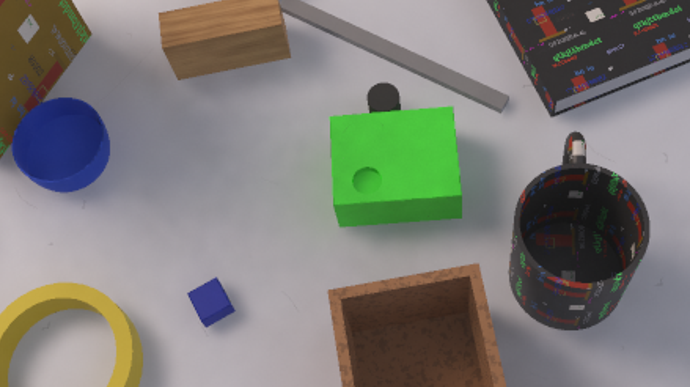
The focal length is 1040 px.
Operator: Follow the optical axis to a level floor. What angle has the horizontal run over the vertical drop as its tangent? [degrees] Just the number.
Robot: 23
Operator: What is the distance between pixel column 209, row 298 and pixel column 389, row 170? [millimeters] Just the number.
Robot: 136
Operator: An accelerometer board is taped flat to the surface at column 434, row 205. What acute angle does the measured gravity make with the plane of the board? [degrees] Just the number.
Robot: 1
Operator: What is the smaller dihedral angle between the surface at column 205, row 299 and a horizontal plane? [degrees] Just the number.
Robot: 0
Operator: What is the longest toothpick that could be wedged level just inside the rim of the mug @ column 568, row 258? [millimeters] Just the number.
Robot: 66
